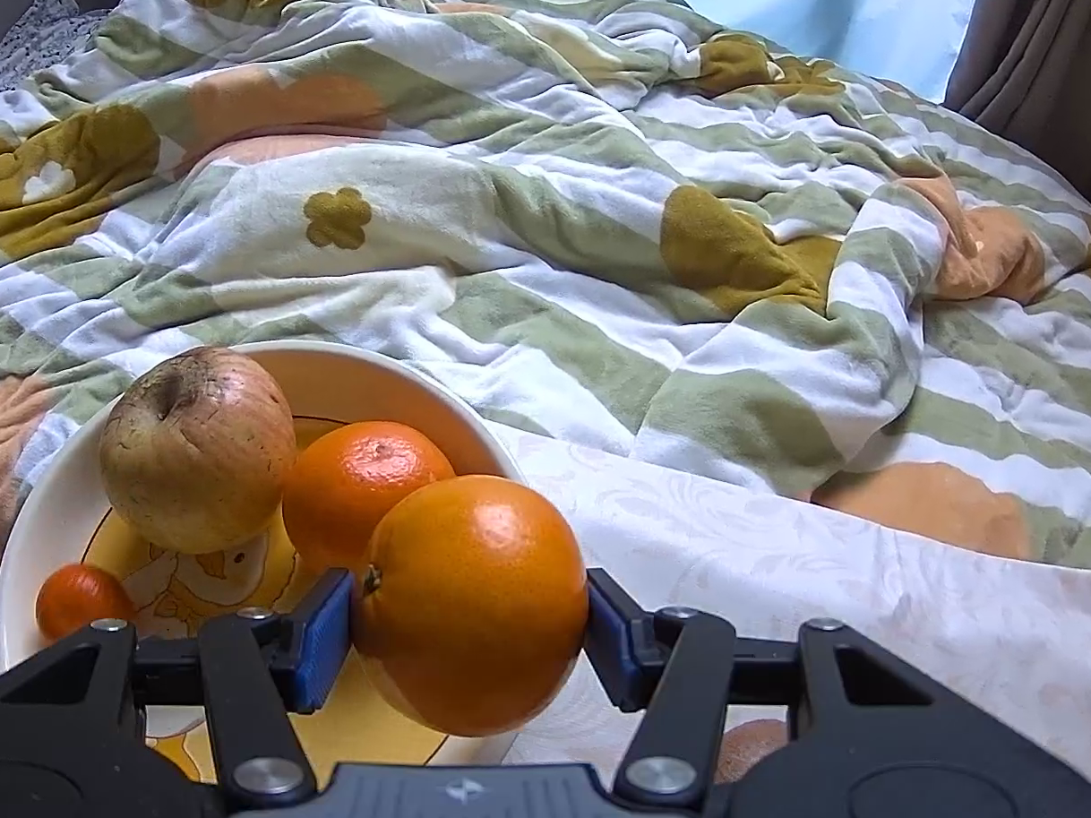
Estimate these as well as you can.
> The bowl at pixel (x=330, y=384) should sit in the middle of the final image. Adding canvas is not allowed, only trimming: which side, left or right?
Right.
> If an object sitting exactly at the photo's centre swapped places with the bowl at pixel (x=330, y=384), which way would the bowl at pixel (x=330, y=384) move, right or left?
Right.
